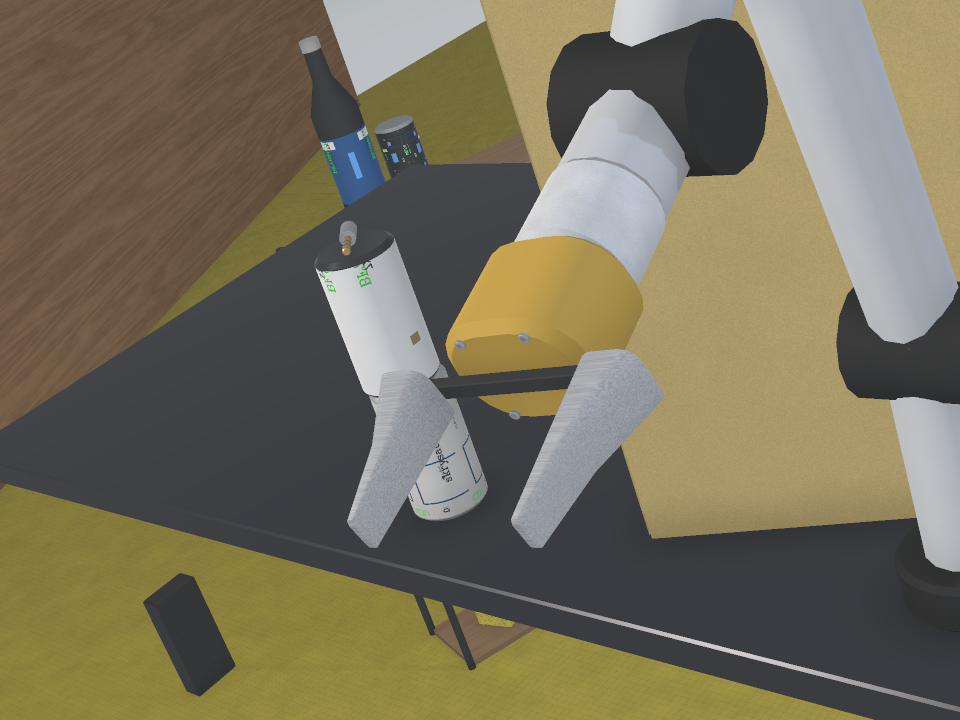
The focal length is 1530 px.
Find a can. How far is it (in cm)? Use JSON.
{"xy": [376, 309], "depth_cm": 118.0}
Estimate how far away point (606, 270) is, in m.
0.629
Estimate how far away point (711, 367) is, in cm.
105.7
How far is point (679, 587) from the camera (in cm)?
108.2
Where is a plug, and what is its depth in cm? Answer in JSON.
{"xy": [347, 236], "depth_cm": 118.7}
